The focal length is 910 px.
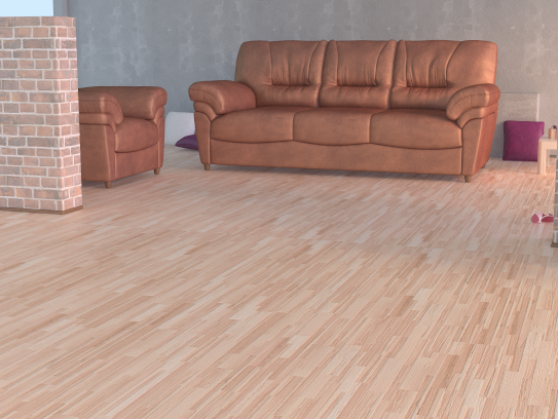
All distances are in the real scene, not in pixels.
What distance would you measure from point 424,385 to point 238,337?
0.66 meters

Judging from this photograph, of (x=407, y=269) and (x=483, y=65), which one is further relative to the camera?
(x=483, y=65)

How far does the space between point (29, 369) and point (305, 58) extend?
4912mm

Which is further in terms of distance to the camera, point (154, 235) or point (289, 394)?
point (154, 235)

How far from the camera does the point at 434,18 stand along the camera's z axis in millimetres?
7717

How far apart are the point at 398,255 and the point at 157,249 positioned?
3.52 ft

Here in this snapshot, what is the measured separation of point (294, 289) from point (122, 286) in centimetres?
65

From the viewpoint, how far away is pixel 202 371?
8.35 ft

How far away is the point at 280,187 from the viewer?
19.5 feet

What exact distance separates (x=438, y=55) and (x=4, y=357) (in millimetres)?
4831

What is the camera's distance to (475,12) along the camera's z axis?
299 inches

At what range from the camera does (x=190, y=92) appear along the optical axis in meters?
6.67

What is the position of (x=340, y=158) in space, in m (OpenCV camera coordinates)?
(0.43, -0.36, 6.38)

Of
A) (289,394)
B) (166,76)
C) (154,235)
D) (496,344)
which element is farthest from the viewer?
(166,76)

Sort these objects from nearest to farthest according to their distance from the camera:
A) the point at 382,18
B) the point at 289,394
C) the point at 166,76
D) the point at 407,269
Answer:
1. the point at 289,394
2. the point at 407,269
3. the point at 382,18
4. the point at 166,76

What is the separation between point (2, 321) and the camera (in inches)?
119

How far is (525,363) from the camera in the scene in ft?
8.53

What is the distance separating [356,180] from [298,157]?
1.58 feet

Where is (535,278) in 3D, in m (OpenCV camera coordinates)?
(1.01, 0.27, 3.55)

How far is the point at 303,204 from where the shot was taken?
526 cm

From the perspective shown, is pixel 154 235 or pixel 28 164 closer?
pixel 154 235

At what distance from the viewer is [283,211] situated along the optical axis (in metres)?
5.06

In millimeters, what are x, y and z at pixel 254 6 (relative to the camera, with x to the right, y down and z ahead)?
(-222, -1839, 8232)
